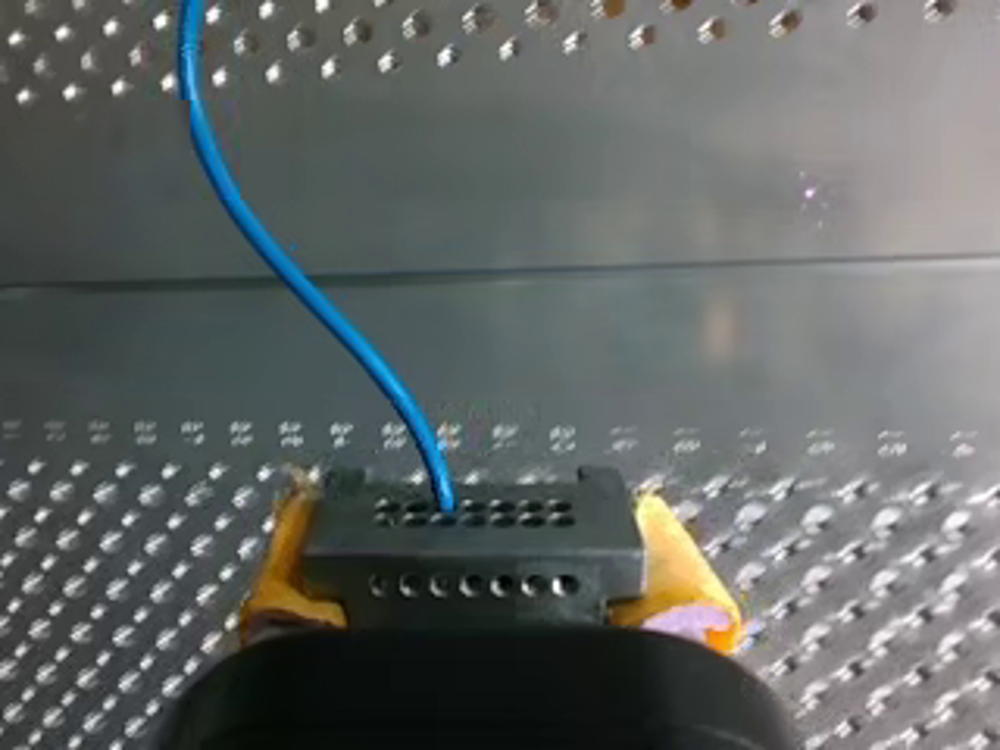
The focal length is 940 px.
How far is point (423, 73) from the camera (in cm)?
30.0
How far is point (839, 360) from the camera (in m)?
0.284
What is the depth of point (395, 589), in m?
0.111
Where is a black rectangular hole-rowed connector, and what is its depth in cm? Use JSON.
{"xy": [529, 557], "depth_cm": 11.0}
